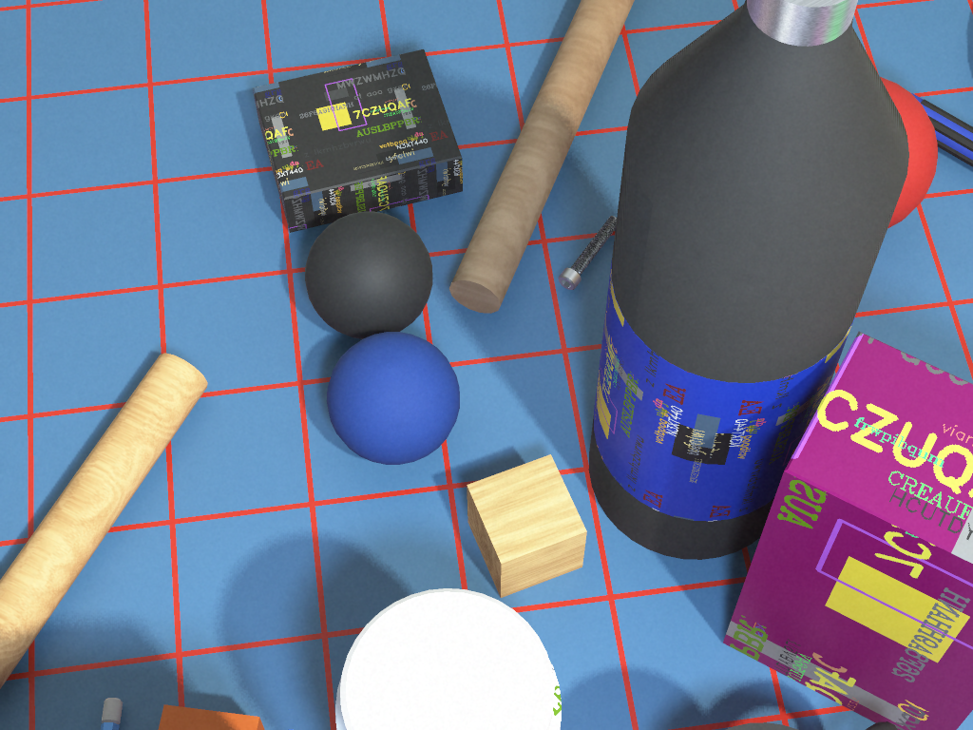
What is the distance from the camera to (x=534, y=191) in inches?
30.05

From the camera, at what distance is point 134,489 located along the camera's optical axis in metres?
0.701

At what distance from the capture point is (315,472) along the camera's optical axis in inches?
28.29

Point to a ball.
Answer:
(393, 398)

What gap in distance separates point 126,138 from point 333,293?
0.547 ft

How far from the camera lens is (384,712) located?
1.718 ft

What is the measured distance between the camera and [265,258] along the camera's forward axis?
773mm

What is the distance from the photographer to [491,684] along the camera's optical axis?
528mm

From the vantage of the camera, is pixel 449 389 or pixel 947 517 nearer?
pixel 947 517

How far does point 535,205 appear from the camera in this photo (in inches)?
30.04

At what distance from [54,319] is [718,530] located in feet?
1.039

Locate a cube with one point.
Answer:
(525, 526)

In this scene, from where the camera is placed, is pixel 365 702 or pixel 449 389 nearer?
pixel 365 702

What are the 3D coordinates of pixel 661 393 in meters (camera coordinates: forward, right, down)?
(0.587, 0.062, 0.010)

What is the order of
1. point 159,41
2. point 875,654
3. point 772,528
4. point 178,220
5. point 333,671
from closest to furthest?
point 772,528 < point 875,654 < point 333,671 < point 178,220 < point 159,41

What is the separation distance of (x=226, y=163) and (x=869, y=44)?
1.076 ft

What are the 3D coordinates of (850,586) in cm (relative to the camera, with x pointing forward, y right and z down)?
(57.9, 12.8, 7.8)

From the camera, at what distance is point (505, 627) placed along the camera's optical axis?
0.538 m

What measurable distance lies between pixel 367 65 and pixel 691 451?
0.286m
